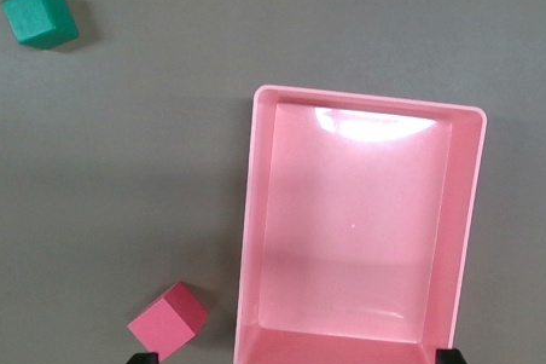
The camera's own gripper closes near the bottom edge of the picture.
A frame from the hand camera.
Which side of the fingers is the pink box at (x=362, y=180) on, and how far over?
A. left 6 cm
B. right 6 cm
B
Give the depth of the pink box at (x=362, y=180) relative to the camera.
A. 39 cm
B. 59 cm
B
